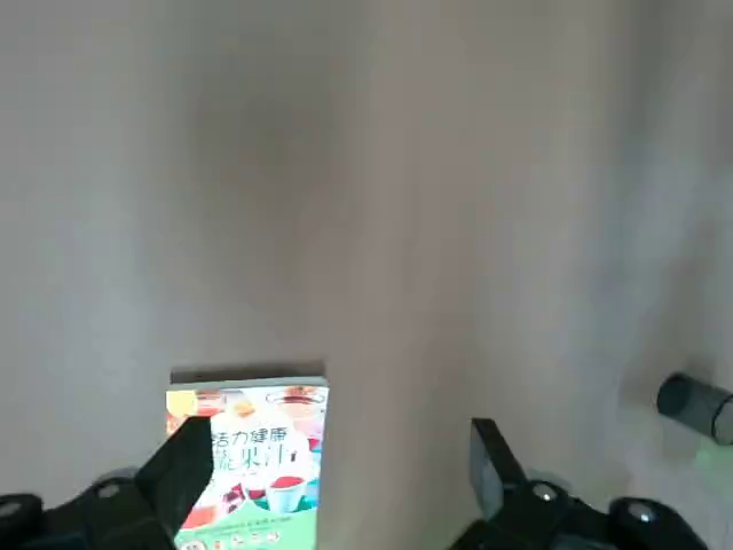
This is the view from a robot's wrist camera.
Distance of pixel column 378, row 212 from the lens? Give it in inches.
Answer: 20.9
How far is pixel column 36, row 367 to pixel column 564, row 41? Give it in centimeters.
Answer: 72.2
